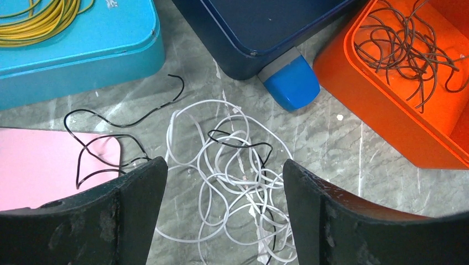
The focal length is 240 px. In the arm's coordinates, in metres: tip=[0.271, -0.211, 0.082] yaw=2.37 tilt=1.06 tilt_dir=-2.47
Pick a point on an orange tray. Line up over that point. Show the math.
Orange tray: at (427, 135)
Spot straight below the gripper: (209, 164)
Gap right in the picture ≈ 0.191 m
Gap up in the picture ≈ 0.028 m
Picture right, in the arm's axes = (cos(yaw), sin(yaw)) = (cos(2.37), sin(2.37)) = (-0.717, 0.697)
Picture up, in the arm's axes = (-sin(yaw), cos(yaw)) = (-0.697, -0.717)
Move = gap right * picture right + gap up * picture up = 0.191 * (-0.717, 0.697) + 0.028 * (-0.697, -0.717) = (-0.156, 0.113) m
New position = tip + move = (0.271, -0.211) + (-0.156, 0.113) = (0.115, -0.098) m
Length of the move = sqrt((-0.156)^2 + 0.113^2) = 0.193 m
Lined up before moving (within 0.02 m)? 0.193 >= 0.02, so no
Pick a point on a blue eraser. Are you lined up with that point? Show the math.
Blue eraser: at (287, 77)
Spot straight below the gripper: (209, 164)
Gap right in the picture ≈ 0.067 m
Gap up in the picture ≈ 0.082 m
Picture right, in the arm's axes = (cos(yaw), sin(yaw)) = (cos(2.37), sin(2.37)) = (-0.717, 0.697)
Picture up, in the arm's axes = (-sin(yaw), cos(yaw)) = (-0.697, -0.717)
Move = gap right * picture right + gap up * picture up = 0.067 * (-0.717, 0.697) + 0.082 * (-0.697, -0.717) = (-0.105, -0.012) m
New position = tip + move = (0.271, -0.211) + (-0.105, -0.012) = (0.166, -0.223) m
Length of the move = sqrt((-0.105)^2 + (-0.012)^2) = 0.106 m
Lined up (within 0.02 m)? 0.106 >= 0.02, so no
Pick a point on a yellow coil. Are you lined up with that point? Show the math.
Yellow coil: at (23, 32)
Spot straight below the gripper: (209, 164)
Gap right in the picture ≈ -0.155 m
Gap up in the picture ≈ 0.103 m
Picture right, in the arm's axes = (cos(yaw), sin(yaw)) = (cos(2.37), sin(2.37)) = (-0.717, 0.697)
Picture up, in the arm's axes = (-sin(yaw), cos(yaw)) = (-0.697, -0.717)
Move = gap right * picture right + gap up * picture up = -0.155 * (-0.717, 0.697) + 0.103 * (-0.697, -0.717) = (0.039, -0.182) m
New position = tip + move = (0.271, -0.211) + (0.039, -0.182) = (0.310, -0.393) m
Length of the move = sqrt(0.039^2 + (-0.182)^2) = 0.186 m
Lined up (within 0.02 m)? 0.186 >= 0.02, so no
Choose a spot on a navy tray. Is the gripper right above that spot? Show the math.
Navy tray: at (248, 30)
Spot straight below the gripper: (209, 164)
Gap right in the picture ≈ 0.034 m
Gap up in the picture ≈ 0.134 m
Picture right, in the arm's axes = (cos(yaw), sin(yaw)) = (cos(2.37), sin(2.37)) = (-0.717, 0.697)
Picture up, in the arm's axes = (-sin(yaw), cos(yaw)) = (-0.697, -0.717)
Move = gap right * picture right + gap up * picture up = 0.034 * (-0.717, 0.697) + 0.134 * (-0.697, -0.717) = (-0.118, -0.072) m
New position = tip + move = (0.271, -0.211) + (-0.118, -0.072) = (0.153, -0.283) m
Length of the move = sqrt((-0.118)^2 + (-0.072)^2) = 0.138 m
Lined up (within 0.02 m)? 0.138 >= 0.02, so no
